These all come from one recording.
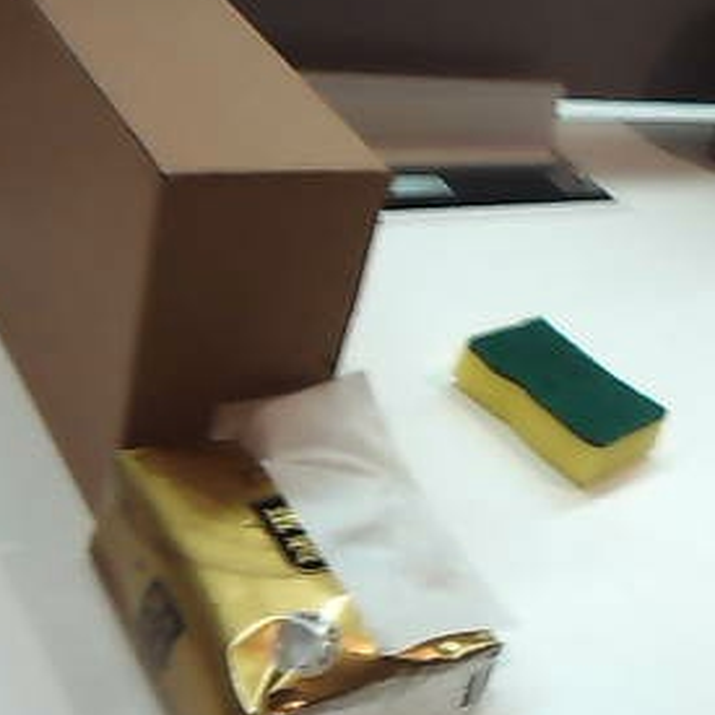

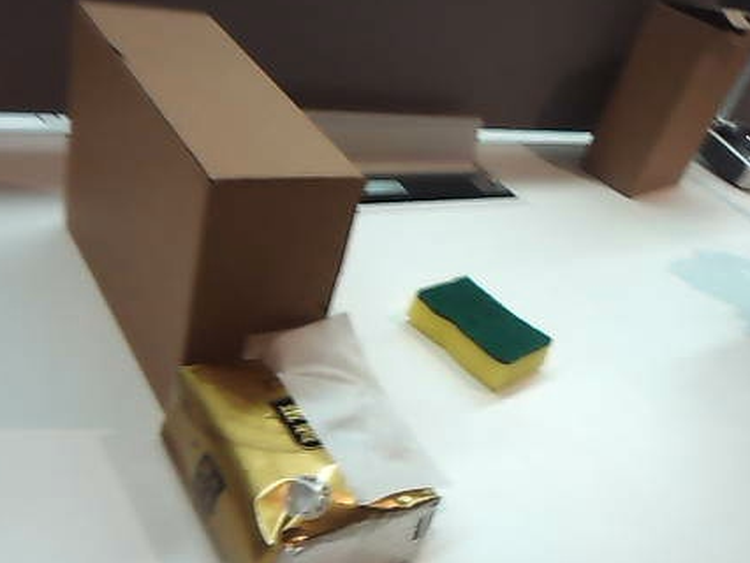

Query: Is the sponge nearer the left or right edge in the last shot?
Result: Right
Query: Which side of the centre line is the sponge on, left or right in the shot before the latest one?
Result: Right
